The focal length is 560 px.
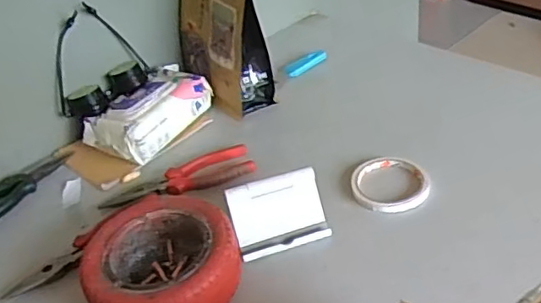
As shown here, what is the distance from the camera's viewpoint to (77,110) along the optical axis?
0.74 m

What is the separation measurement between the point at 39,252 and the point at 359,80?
0.49 metres

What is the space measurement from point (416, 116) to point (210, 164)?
0.29 metres

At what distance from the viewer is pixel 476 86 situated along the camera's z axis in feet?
2.57

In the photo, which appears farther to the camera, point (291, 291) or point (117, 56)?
point (117, 56)

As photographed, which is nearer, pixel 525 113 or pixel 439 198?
pixel 439 198

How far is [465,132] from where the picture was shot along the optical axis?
0.72m

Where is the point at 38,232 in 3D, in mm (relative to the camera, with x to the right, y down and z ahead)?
(-255, 90, 641)

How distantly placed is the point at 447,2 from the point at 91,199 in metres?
1.57

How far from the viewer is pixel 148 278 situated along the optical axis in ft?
1.87

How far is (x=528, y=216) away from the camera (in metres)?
0.59

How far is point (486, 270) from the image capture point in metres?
0.56

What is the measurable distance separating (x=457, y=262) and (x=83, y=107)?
19.70 inches

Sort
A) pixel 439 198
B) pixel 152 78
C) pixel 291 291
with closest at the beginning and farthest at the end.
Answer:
pixel 291 291 → pixel 439 198 → pixel 152 78

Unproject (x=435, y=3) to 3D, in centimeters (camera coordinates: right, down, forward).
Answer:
(57.3, -51.2, 191.1)

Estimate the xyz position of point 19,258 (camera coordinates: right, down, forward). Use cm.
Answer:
(-26.3, 11.3, 61.4)

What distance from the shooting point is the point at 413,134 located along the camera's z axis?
73.9 cm

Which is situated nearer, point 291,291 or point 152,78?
point 291,291

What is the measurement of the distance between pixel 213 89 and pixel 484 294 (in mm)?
454

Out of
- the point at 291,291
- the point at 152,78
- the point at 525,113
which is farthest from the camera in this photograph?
the point at 152,78

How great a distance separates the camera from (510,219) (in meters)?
0.60

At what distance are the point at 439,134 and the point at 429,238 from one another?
0.18 metres

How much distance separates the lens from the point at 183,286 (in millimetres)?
504
